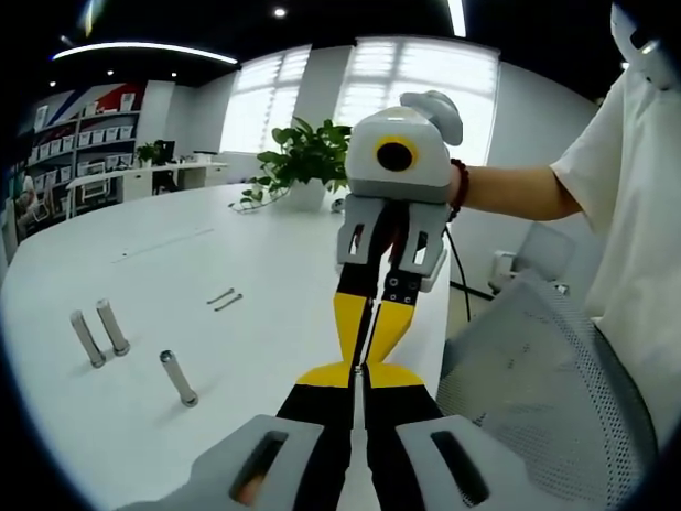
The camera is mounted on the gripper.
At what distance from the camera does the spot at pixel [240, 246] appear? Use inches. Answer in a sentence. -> It's about 18.7 inches away.
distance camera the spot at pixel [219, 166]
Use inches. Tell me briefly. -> Roughly 109.6 inches from the viewpoint.
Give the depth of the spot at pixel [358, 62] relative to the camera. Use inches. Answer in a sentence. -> The camera is 83.2 inches from the spot at pixel [358, 62].
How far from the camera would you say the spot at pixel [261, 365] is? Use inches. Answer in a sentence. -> The depth is 8.6 inches.
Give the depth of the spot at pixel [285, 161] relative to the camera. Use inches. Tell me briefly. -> 29.9 inches.
